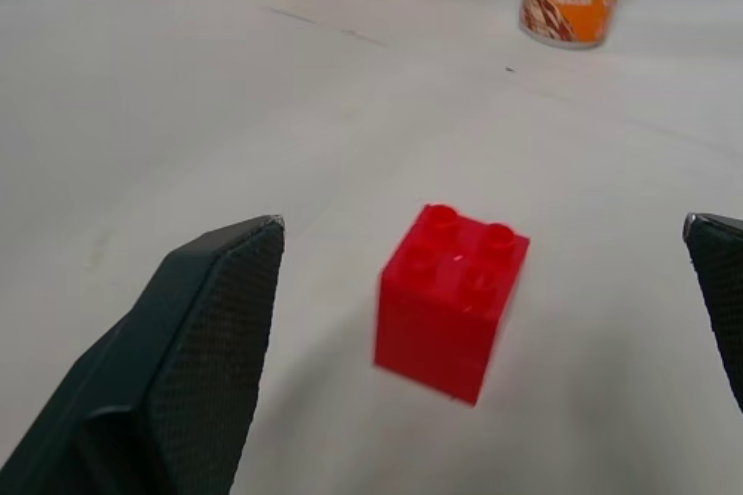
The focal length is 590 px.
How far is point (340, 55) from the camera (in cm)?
30.6
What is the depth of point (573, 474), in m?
0.138
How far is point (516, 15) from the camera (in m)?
0.374
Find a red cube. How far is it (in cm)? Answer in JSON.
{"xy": [454, 303], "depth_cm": 13.7}
